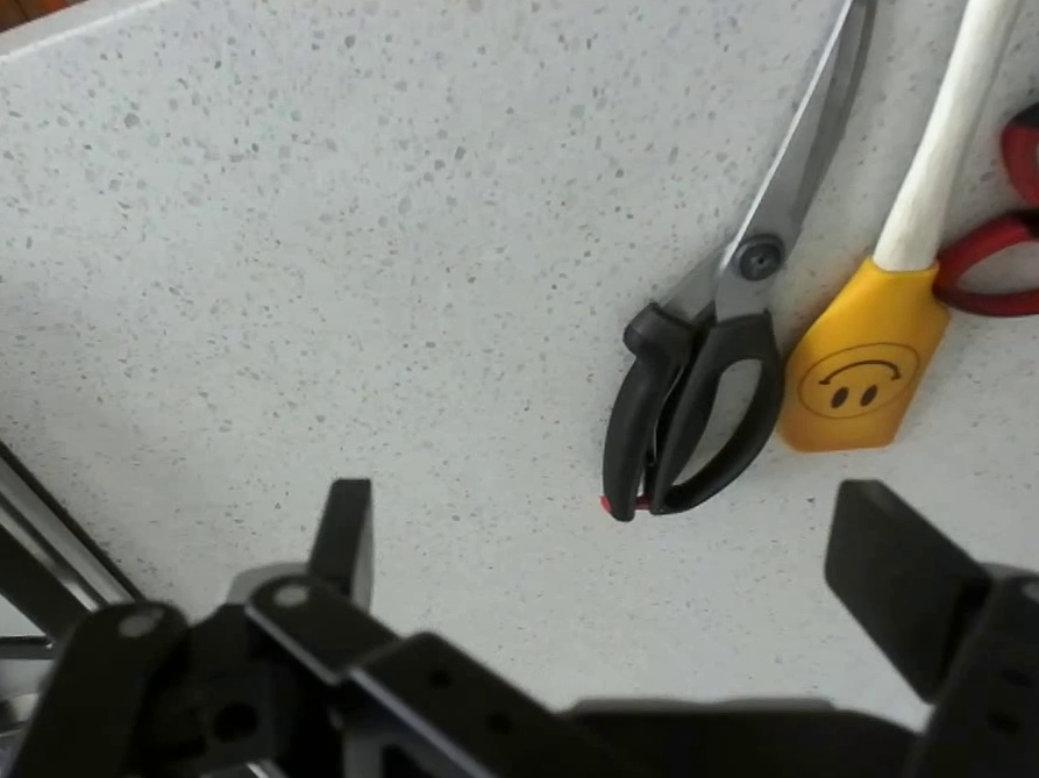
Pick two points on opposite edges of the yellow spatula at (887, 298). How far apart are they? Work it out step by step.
Actual size ≈ 17.9 cm
Opposite edges: (817, 450), (1001, 55)
Size in the image = √((1001 − 817)² + (450 − 55)²) = 436 px
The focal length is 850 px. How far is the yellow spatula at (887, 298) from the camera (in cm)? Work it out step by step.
Depth = focal length × actual size ÷ size in the image = 850 × 17.9 ÷ 436 = 34.9 cm
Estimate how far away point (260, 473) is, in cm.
39.8
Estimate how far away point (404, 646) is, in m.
0.097
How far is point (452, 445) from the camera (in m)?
0.392
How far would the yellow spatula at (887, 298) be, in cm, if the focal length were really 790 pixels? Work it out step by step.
Depth = focal length × actual size ÷ size in the image = 790 × 17.9 ÷ 436 = 32.4 cm
